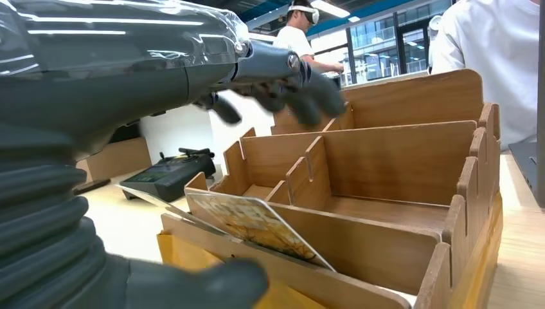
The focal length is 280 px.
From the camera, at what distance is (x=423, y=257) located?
0.106 meters

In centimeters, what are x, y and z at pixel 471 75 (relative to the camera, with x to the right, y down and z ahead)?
(12.4, -5.1, 17.2)

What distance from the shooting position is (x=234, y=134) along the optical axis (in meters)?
0.554

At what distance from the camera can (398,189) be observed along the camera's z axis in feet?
0.598

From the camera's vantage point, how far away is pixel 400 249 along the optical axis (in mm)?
112

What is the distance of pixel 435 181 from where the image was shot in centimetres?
16.6

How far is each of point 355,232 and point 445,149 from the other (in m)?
0.078

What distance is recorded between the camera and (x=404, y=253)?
111mm

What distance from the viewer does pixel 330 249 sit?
0.453 ft

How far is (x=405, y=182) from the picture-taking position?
0.177m

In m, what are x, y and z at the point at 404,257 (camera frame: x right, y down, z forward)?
(0.053, 0.040, 0.111)

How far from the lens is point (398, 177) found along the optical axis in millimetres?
179

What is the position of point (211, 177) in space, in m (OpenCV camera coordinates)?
(-0.132, 0.045, 0.596)
